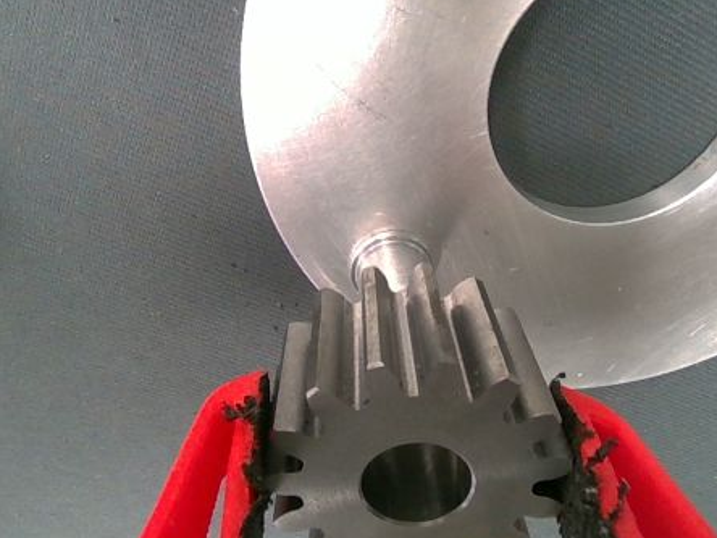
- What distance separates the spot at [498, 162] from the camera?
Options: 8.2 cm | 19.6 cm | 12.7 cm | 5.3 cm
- 12.7 cm
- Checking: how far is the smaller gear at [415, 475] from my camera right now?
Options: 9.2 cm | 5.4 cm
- 9.2 cm
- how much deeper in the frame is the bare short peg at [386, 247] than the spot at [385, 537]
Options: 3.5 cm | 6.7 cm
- 3.5 cm
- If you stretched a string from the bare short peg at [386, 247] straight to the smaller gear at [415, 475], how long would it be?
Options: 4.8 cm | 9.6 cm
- 4.8 cm
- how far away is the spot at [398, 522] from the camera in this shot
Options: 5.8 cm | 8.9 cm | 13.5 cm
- 8.9 cm
